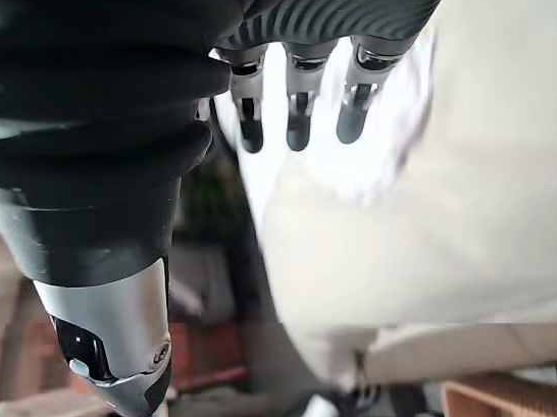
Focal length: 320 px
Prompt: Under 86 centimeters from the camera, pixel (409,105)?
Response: Yes.

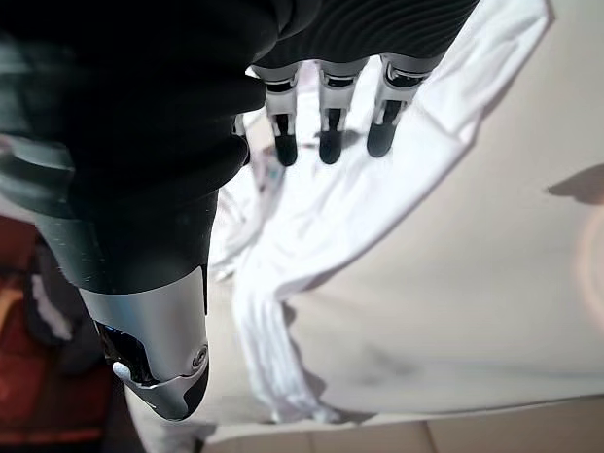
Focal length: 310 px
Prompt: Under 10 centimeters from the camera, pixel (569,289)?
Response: No.

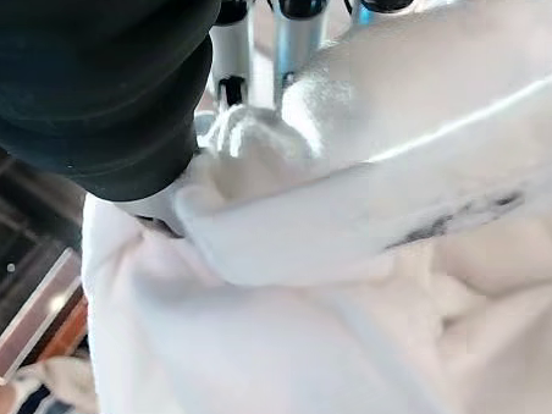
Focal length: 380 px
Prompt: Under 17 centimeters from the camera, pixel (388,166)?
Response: Yes.

